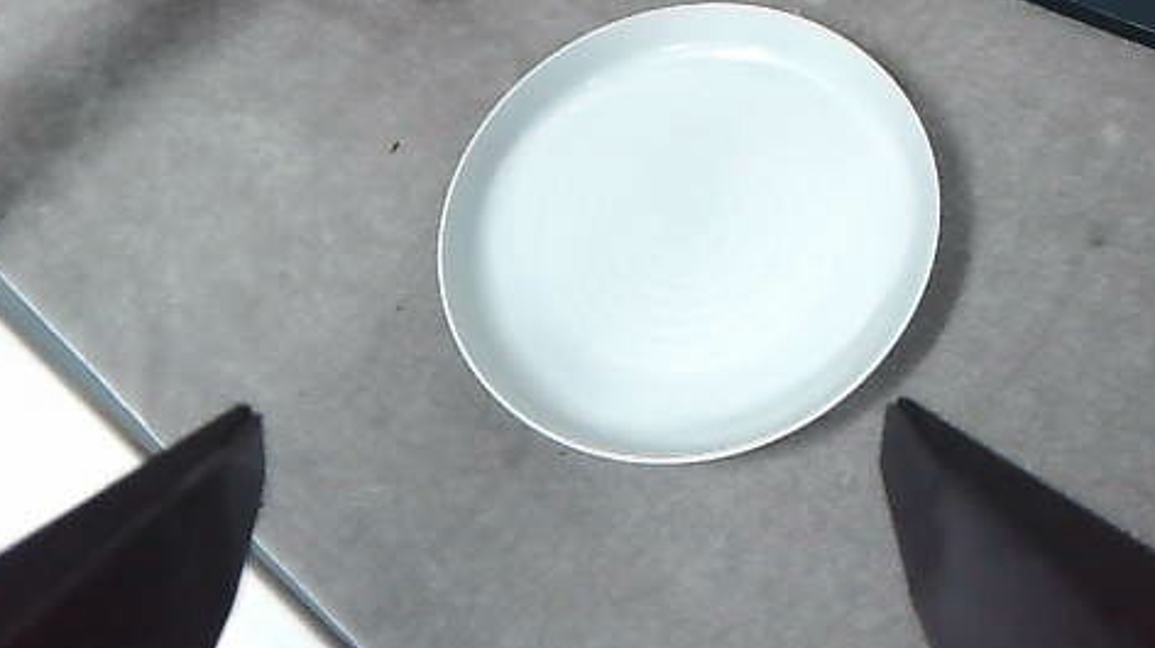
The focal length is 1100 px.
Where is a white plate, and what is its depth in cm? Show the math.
Position in the image: (693, 233)
Opposite edges: (439, 233), (938, 233)
Apparent size = 938 − 439 = 499 px
Real size ≈ 18.3 cm
Distance from the camera = focal length × real size / apparent size = 1100 × 18.3 / 499 = 40.3 cm
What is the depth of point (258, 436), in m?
0.12
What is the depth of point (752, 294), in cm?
38.9
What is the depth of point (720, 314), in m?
0.39
